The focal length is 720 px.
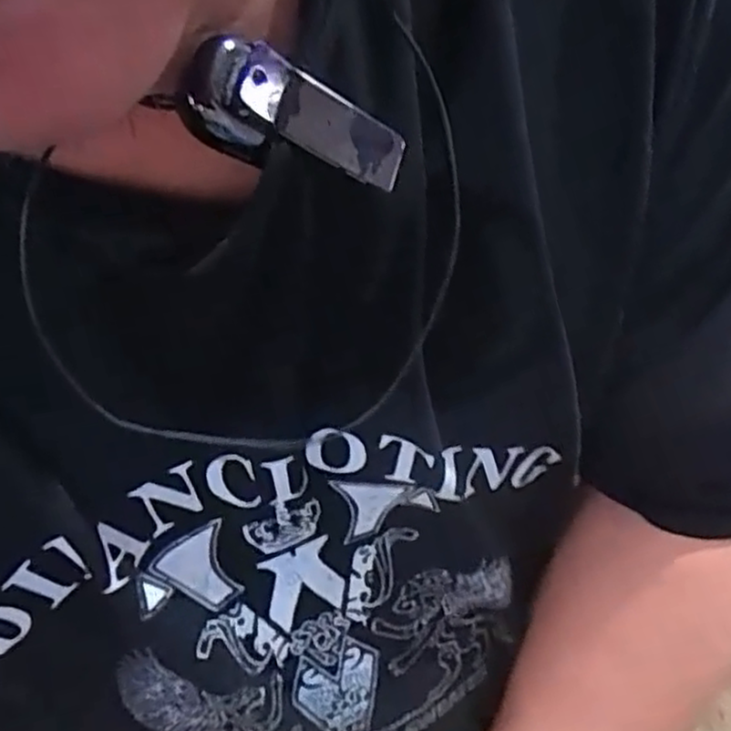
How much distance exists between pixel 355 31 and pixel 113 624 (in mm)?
204

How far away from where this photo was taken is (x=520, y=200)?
209 millimetres

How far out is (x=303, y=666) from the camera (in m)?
0.30

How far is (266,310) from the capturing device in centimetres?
19.8

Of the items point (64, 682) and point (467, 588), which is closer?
point (64, 682)

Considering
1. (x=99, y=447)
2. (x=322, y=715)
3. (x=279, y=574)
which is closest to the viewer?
(x=99, y=447)

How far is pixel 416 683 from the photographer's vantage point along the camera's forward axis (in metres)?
0.33

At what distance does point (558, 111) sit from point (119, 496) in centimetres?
17.9

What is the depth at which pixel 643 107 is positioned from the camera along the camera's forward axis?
0.678 ft

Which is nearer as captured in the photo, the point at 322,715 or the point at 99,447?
the point at 99,447

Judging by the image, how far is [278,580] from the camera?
0.28 m

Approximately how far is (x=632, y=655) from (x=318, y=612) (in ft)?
0.49

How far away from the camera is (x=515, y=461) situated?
0.26 metres

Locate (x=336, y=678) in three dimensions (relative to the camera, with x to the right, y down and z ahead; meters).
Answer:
(-0.012, 0.132, 0.305)

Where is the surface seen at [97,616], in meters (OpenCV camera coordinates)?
(-0.090, 0.085, 0.244)

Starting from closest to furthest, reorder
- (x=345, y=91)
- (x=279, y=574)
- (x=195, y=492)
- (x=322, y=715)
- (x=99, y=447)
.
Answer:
(x=345, y=91) → (x=99, y=447) → (x=195, y=492) → (x=279, y=574) → (x=322, y=715)

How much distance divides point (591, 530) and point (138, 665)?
8.45 inches

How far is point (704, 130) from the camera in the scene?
0.22 metres

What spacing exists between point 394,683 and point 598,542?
11.8 cm

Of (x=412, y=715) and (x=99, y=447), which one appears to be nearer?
(x=99, y=447)

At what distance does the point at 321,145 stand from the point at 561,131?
0.256 ft

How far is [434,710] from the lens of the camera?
1.126 feet

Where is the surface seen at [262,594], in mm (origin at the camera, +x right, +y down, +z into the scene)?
(-39, 87, 276)
